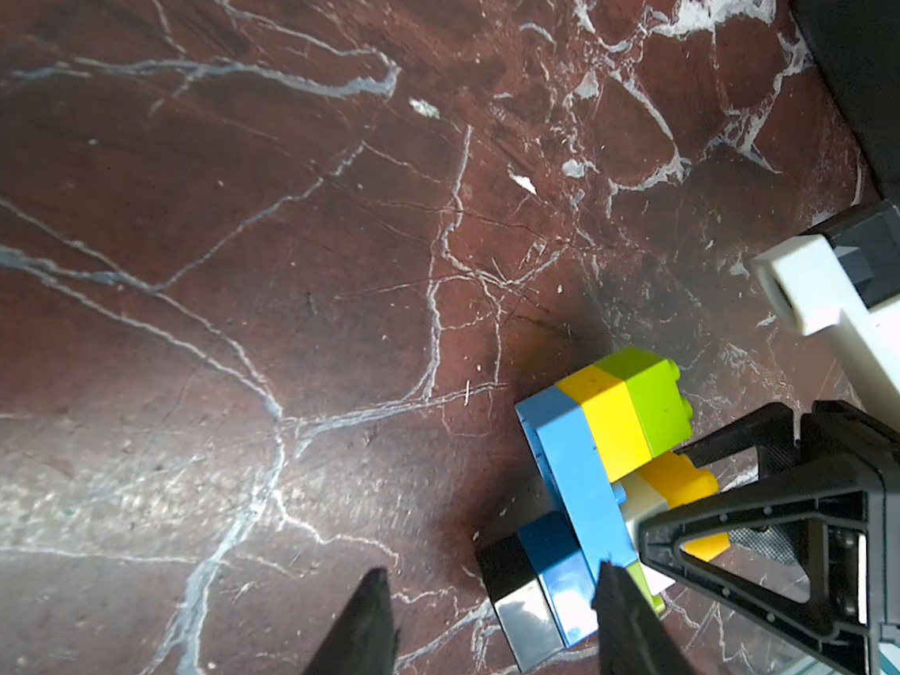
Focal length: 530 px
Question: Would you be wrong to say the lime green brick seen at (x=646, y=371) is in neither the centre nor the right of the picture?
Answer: yes

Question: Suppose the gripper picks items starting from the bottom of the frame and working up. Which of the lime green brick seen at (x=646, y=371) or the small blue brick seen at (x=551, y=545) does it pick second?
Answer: the lime green brick

